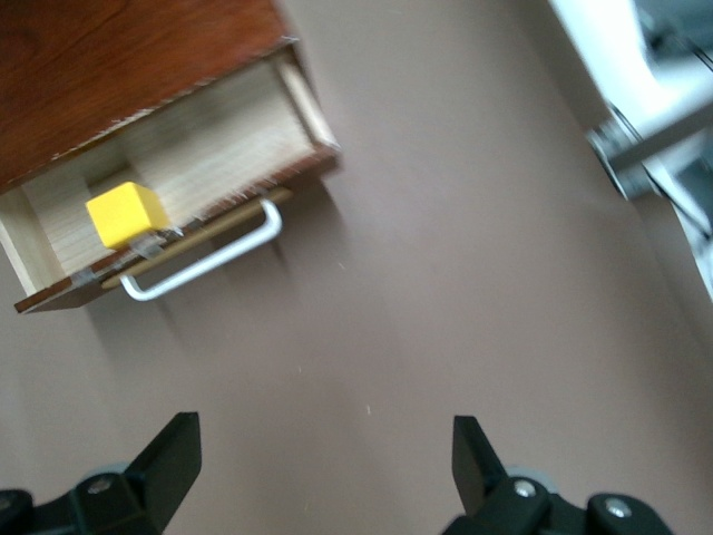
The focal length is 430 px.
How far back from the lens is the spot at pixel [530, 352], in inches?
approximately 21.7in
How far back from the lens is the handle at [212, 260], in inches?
approximately 16.6in
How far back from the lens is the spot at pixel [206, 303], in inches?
approximately 22.4in
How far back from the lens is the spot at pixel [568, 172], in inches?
approximately 22.3in
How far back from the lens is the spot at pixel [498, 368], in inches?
approximately 21.7in
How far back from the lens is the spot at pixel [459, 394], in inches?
approximately 21.7in
